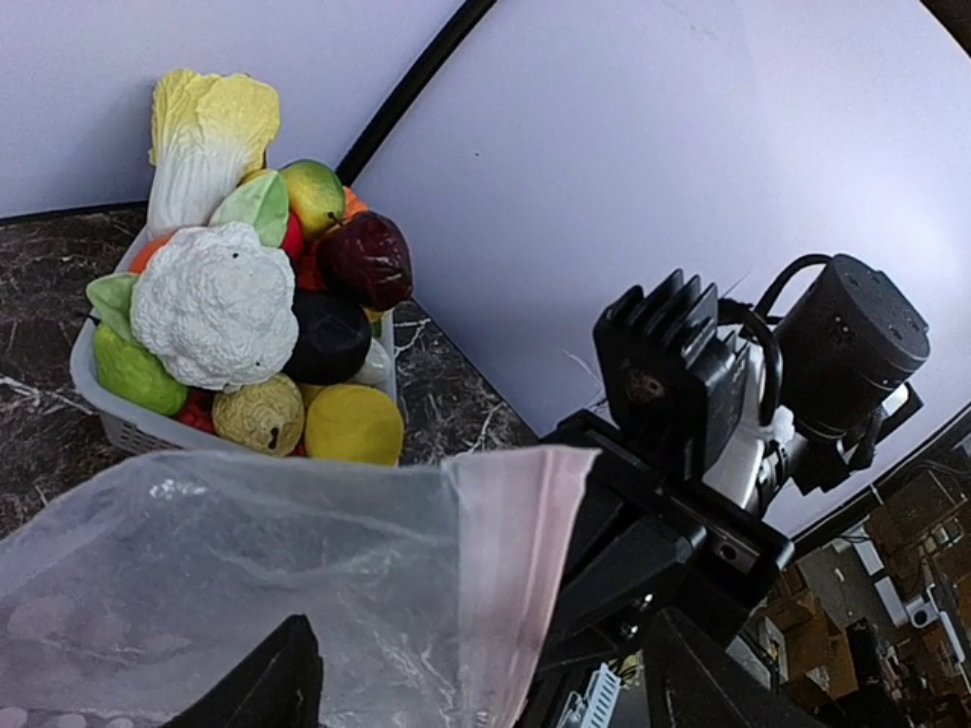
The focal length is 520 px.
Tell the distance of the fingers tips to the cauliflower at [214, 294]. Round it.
About 10 inches from the cauliflower at [214, 294].
